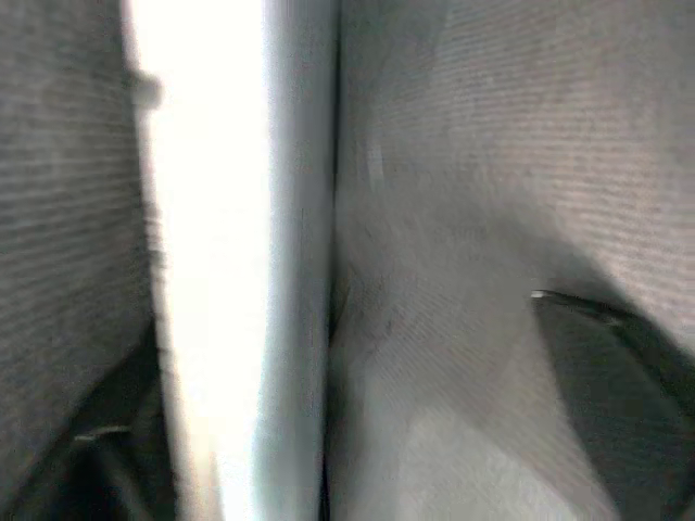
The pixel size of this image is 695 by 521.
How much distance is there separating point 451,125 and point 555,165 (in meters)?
0.023

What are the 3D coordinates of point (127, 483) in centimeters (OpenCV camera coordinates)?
(-3.3, 3.3, 6.3)

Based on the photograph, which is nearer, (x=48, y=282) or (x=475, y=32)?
(x=48, y=282)

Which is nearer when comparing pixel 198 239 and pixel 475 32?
pixel 198 239

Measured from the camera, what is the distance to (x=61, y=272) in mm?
65

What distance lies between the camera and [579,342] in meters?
0.080

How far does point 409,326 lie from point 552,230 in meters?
0.054

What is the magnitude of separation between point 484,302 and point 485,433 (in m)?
0.035

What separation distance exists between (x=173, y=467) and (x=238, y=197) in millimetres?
46

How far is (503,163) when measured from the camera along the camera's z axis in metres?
0.085

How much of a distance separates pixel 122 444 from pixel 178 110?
0.161 feet

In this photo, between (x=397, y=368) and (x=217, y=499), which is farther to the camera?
(x=397, y=368)

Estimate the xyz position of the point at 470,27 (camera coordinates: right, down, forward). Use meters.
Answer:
(0.026, -0.050, 0.089)

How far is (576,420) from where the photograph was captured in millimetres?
84

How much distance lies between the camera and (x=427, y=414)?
0.412 feet

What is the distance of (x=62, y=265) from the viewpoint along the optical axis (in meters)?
0.065

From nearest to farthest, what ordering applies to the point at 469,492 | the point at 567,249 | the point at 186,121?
the point at 186,121 → the point at 567,249 → the point at 469,492

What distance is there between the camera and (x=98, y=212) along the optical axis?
69mm

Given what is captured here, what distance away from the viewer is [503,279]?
99 millimetres

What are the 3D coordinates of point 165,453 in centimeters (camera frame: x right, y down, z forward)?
(-2.9, 3.1, 6.8)

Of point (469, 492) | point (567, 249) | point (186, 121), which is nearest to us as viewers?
point (186, 121)

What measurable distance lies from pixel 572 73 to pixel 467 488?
0.107m

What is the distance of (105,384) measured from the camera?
6.9cm
